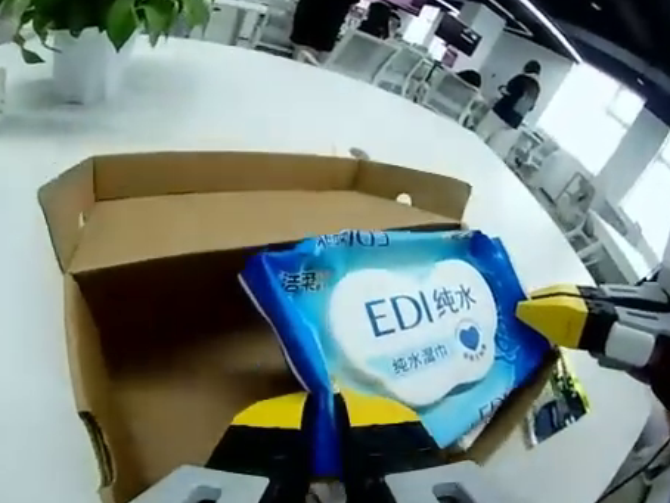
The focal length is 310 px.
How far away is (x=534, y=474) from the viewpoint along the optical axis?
0.202 m

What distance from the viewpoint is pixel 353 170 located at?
0.369 meters

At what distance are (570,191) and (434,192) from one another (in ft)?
16.977

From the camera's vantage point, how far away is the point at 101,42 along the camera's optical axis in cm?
26.4

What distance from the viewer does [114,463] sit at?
2.89 inches

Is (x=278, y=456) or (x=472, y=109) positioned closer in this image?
(x=278, y=456)

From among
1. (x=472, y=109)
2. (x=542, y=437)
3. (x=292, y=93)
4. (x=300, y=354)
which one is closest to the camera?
(x=300, y=354)

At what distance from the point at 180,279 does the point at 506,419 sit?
20.7cm

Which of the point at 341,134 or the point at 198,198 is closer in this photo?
the point at 198,198

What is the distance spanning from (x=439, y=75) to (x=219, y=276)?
3.413m

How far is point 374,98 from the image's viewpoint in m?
0.824

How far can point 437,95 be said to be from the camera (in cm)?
283.7

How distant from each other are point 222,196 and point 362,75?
2.092 m

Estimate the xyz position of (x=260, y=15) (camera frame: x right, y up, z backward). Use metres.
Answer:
(-0.679, 2.214, -2.248)

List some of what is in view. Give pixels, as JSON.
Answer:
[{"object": "open brown cardboard shoe box", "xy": [146, 331]}]

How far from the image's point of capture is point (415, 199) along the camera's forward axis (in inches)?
12.29

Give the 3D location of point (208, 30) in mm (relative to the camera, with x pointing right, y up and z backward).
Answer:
(-1137, 2036, -2159)

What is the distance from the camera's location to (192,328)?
7.73 inches
